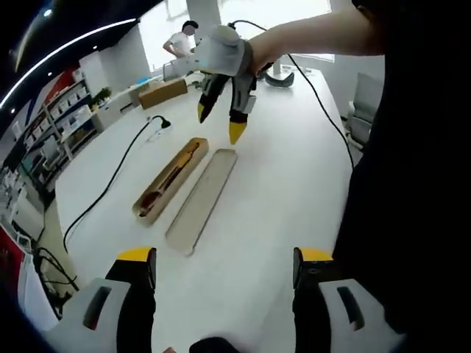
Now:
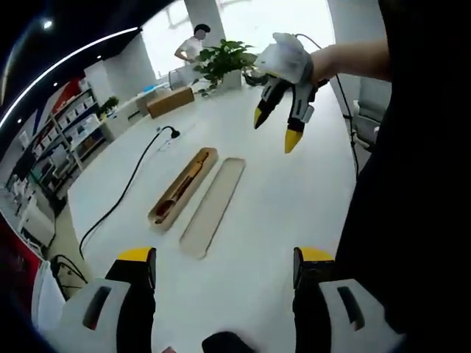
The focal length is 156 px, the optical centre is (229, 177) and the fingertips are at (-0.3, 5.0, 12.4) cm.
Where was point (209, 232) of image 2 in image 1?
[197, 226]
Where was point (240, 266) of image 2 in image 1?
[230, 265]
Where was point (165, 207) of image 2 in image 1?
[151, 198]
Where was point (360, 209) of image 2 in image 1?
[357, 208]
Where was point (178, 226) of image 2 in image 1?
[164, 219]
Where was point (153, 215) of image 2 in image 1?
[137, 208]
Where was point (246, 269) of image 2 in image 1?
[236, 268]
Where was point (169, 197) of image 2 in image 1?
[156, 188]
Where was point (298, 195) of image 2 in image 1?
[291, 191]
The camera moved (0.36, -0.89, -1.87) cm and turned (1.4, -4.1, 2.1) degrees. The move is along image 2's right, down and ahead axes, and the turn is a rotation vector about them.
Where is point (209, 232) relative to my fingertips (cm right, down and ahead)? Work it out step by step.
Match in image 1: (197, 226)
Lens distortion: small
With the camera's turn undone = (197, 226) rotated by (-1.4, 4.1, -2.1) degrees = (210, 231)
Shift in x = 210 - 209 = 1 px, too small to triangulate
Depth ≈ 26.7 cm
Right of the camera ≈ -3.6 cm
Down from the camera ≈ 9.9 cm
From the fingertips = (right, down, depth) - fingertips = (-3.6, 9.9, 26.7) - (-0.3, 5.0, 12.4) = (-3.3, 4.9, 14.3) cm
Between the fingers? no
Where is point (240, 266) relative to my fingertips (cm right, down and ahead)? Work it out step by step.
Match in image 1: (230, 265)
Lens distortion: too large to triangulate
Depth ≈ 21.5 cm
Right of the camera ≈ 1.7 cm
Down from the camera ≈ 14.0 cm
From the fingertips = (right, down, depth) - fingertips = (1.7, 14.0, 21.5) - (-0.3, 5.0, 12.4) = (2.0, 9.0, 9.1) cm
Between the fingers? no
